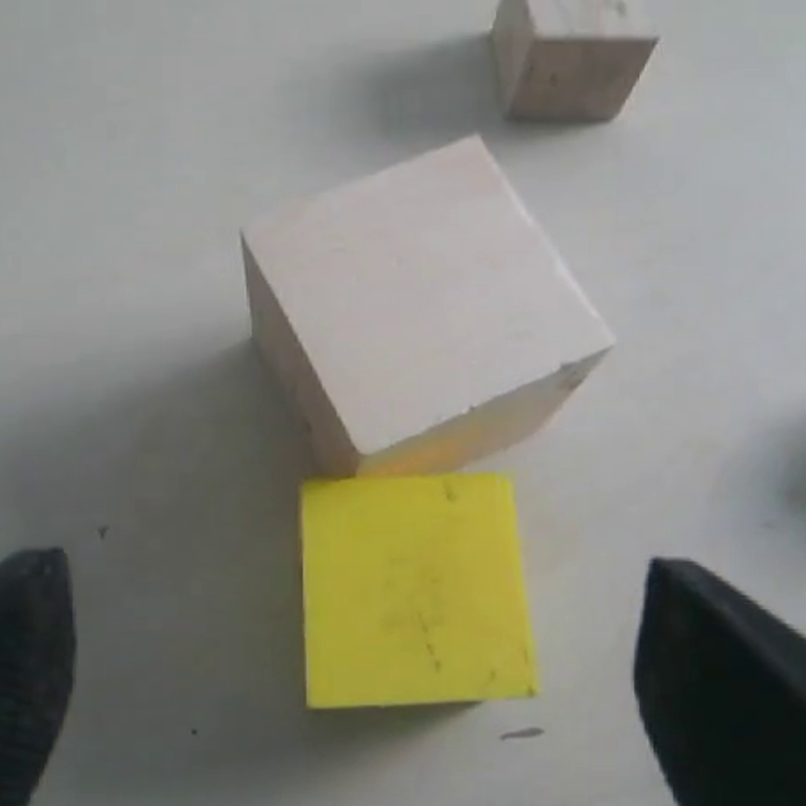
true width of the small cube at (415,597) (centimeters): 5.8
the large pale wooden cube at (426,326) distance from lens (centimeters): 24.0
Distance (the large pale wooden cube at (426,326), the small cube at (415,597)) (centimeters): 7.3
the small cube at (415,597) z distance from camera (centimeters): 22.9
